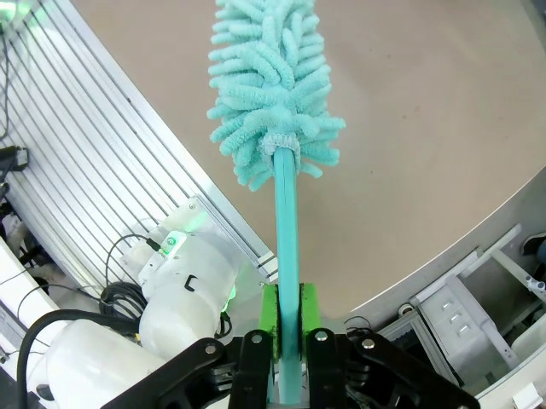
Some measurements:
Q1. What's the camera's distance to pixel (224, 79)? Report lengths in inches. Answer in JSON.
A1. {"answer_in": 5.7}

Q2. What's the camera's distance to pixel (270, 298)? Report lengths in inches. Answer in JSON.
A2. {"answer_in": 5.1}

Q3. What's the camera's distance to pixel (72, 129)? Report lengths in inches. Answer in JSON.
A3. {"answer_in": 20.4}

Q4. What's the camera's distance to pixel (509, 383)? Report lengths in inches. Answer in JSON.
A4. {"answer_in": 29.1}

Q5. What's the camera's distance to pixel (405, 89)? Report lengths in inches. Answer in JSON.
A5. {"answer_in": 14.4}

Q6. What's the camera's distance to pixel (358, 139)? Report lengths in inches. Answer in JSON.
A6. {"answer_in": 15.4}

